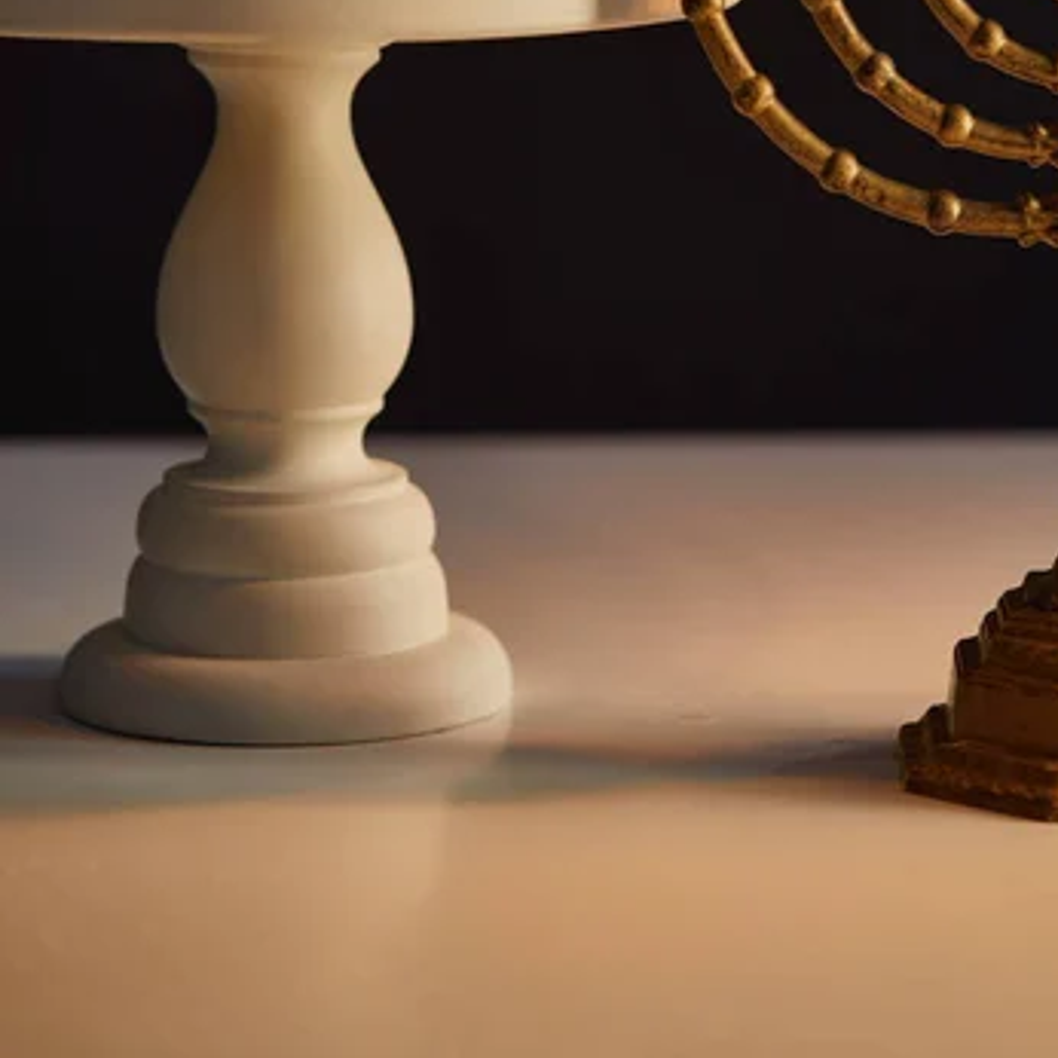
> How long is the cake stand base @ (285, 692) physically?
Approx. 12 cm
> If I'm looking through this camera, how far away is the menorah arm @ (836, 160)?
Approx. 138 cm
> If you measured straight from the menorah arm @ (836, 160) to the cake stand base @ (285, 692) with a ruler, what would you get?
Approx. 21 cm
